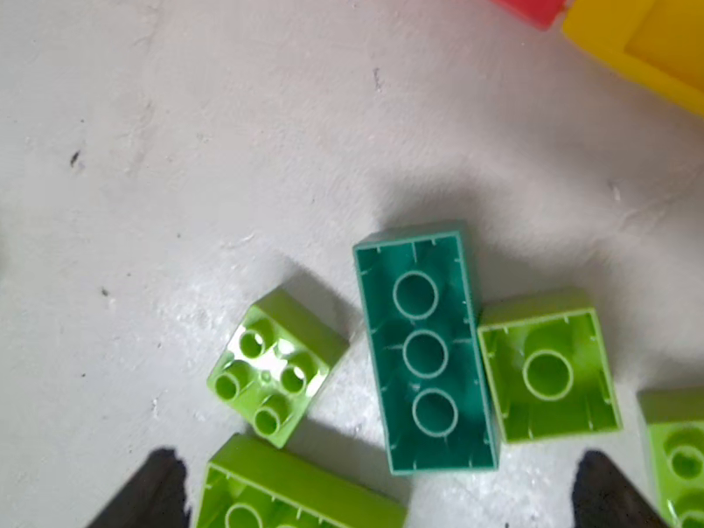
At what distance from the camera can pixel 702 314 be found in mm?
169

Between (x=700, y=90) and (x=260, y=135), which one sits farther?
(x=260, y=135)

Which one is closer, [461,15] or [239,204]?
[461,15]

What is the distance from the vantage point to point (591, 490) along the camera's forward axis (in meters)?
0.093

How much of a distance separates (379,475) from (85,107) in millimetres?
161

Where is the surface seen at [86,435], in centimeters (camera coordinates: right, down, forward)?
(-10.1, 5.9, 24.5)

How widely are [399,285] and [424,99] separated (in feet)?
0.179

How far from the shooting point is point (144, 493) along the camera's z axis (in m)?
0.091

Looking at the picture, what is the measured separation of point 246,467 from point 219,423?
0.092ft

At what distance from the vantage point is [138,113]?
0.210 meters

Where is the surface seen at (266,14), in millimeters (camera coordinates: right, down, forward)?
(-28, -78, 189)

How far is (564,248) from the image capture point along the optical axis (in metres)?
0.177

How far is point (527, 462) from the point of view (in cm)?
19.5

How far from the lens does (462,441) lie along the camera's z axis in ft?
0.592

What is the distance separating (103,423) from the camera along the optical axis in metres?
0.242

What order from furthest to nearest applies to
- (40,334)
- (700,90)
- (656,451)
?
(40,334) → (656,451) → (700,90)

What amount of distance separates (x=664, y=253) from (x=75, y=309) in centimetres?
20.6

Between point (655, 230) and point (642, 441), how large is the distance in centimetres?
5.9

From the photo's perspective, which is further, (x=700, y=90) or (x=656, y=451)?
(x=656, y=451)

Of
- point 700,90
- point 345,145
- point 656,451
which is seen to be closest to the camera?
point 700,90

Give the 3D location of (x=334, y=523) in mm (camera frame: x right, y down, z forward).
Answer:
(-5, 71, 192)

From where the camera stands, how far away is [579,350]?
6.61 inches

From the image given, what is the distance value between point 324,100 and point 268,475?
0.372 feet
